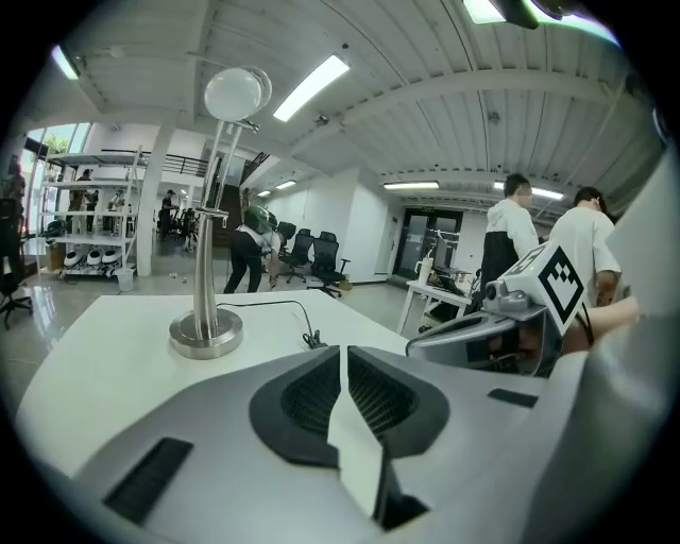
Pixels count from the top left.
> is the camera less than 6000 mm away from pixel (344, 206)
yep
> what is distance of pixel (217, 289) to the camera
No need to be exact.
82 in
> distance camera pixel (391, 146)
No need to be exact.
90 in
